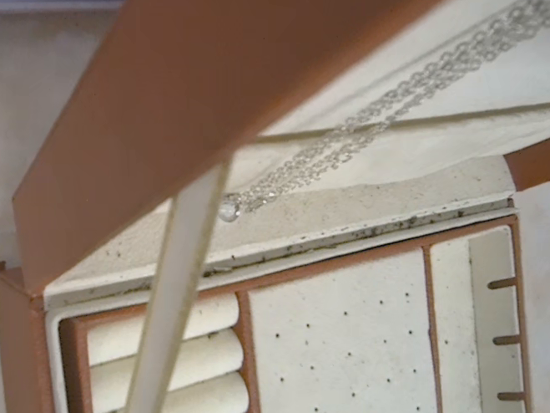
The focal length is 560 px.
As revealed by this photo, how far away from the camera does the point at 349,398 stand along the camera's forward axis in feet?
0.731

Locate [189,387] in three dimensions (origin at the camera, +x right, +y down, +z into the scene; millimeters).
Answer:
(-28, 53, 179)

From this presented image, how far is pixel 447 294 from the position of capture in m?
0.269

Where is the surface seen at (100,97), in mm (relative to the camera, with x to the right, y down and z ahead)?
(-33, -19, 101)

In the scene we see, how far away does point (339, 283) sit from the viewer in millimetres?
219

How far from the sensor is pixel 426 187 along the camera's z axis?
9.41 inches

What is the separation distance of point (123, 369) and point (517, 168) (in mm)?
192

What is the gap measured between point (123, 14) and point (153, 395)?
0.209 feet

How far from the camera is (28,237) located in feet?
0.478

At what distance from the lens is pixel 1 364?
0.628 ft

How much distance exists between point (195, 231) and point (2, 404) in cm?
15.6

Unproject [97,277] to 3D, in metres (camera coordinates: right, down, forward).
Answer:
(-0.051, 0.020, 0.155)

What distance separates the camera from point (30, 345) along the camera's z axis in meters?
0.151

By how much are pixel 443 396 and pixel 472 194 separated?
78mm

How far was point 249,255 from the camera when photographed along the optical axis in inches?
7.51

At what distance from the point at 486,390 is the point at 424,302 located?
70mm

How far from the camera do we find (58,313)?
148 millimetres
